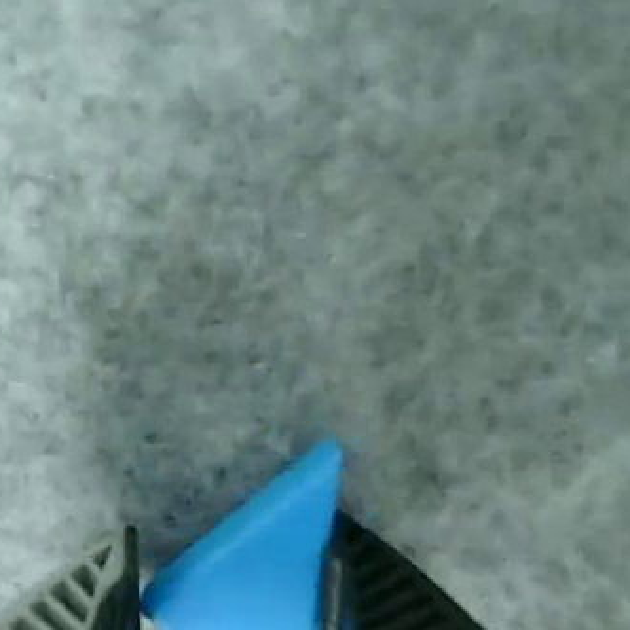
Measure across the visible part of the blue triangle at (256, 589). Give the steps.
Real size ≈ 2.4 cm
Edges: (154, 575), (325, 599)
Size in pixels = √((325 - 154)² + (599 - 575)²) = 173 px
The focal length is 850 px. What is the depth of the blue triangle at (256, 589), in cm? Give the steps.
Distance = focal length · real size / size in pixels = 850 · 2.4 / 173 = 11.8 cm
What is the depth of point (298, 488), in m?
0.114
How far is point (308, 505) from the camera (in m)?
0.114
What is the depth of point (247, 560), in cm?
11.6
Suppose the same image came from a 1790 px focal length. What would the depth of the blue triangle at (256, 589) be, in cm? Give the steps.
Distance = focal length · real size / size in pixels = 1790 · 2.4 / 173 = 24.8 cm
